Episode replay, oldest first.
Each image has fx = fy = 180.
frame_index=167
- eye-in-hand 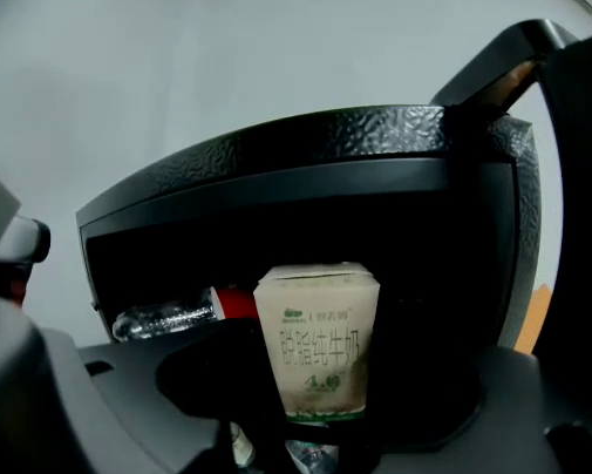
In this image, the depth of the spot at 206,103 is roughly 438 millimeters.
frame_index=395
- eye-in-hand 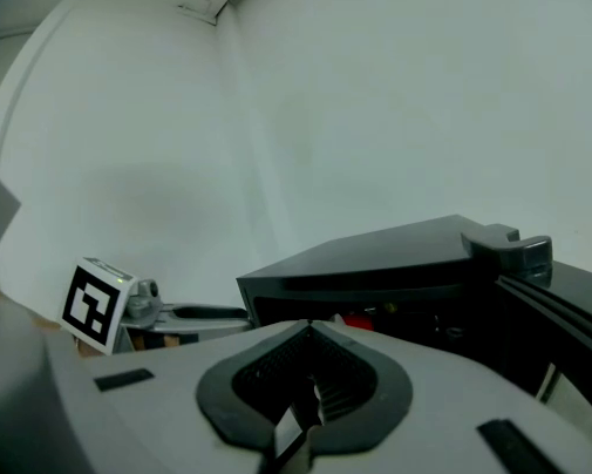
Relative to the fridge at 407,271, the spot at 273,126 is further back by 487 millimeters.
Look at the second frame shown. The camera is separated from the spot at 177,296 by 513 millimeters.
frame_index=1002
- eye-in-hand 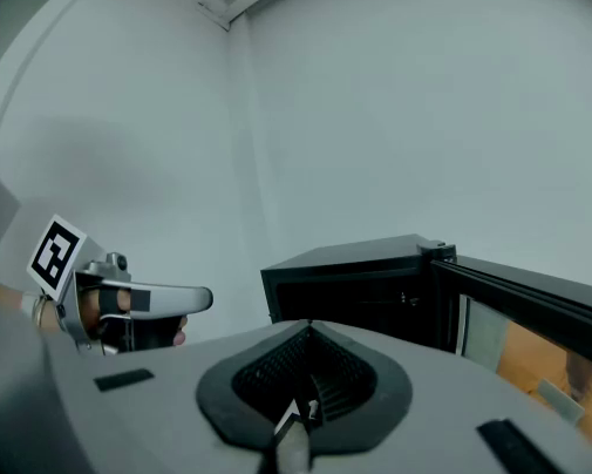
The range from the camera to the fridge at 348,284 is 325 millimeters.
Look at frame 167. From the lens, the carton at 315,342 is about 71 millimeters away.
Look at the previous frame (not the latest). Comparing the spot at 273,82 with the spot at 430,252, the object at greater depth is the spot at 273,82.
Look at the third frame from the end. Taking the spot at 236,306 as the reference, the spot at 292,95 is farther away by 193 millimeters.
